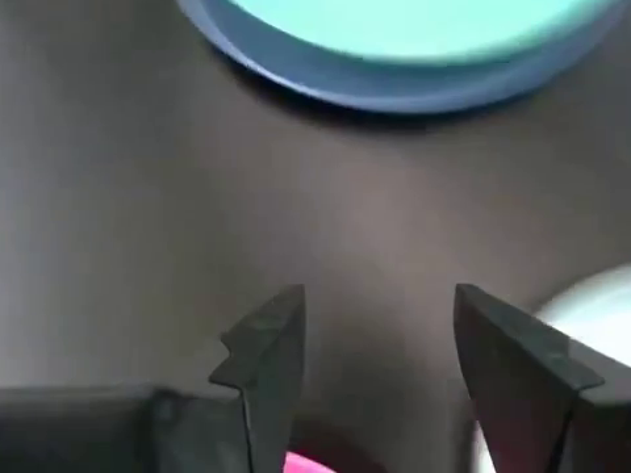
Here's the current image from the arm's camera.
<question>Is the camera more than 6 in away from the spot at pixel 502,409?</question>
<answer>no</answer>
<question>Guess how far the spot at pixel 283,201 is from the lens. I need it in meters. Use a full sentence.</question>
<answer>From the viewpoint of this photo, the spot at pixel 283,201 is 0.225 m away.</answer>
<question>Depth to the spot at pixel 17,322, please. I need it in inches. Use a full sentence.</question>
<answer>Looking through the camera, the spot at pixel 17,322 is about 8.8 in away.</answer>
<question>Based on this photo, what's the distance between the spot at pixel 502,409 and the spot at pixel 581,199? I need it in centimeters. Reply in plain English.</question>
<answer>Straight-line distance, the spot at pixel 502,409 to the spot at pixel 581,199: 17.2 cm.</answer>
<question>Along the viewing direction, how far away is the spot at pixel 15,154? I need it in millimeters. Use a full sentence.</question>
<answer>The distance between the lens and the spot at pixel 15,154 is 248 mm.</answer>
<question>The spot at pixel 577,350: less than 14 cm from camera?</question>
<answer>yes</answer>
